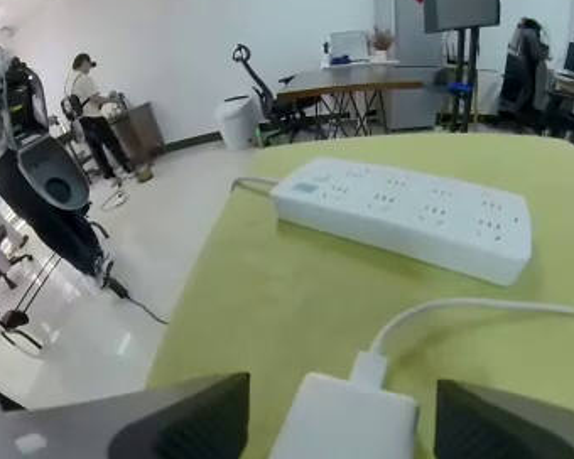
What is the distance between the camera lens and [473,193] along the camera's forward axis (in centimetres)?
17.4

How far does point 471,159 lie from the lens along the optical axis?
28.3 centimetres

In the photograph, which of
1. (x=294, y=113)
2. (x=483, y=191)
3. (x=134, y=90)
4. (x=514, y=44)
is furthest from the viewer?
(x=134, y=90)

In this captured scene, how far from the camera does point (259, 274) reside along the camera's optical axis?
19.9 centimetres

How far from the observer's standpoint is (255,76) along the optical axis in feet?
7.710

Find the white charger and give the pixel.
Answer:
(341, 453)

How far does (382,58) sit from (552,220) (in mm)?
2077

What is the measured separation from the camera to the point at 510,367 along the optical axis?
0.092 meters

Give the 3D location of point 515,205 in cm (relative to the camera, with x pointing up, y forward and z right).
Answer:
(2.5, 15.3, 17.9)

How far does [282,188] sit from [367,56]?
209.3 centimetres

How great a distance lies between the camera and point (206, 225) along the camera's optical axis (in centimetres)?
186.2

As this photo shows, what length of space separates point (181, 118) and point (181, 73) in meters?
0.585

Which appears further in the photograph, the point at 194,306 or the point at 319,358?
the point at 194,306

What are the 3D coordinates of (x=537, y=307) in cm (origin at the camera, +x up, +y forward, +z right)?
(-4.8, 10.9, 15.8)

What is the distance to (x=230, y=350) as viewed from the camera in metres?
0.152

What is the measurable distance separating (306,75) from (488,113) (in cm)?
254.2

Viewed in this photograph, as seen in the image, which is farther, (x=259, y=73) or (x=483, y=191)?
(x=259, y=73)

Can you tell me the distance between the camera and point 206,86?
9.869 feet
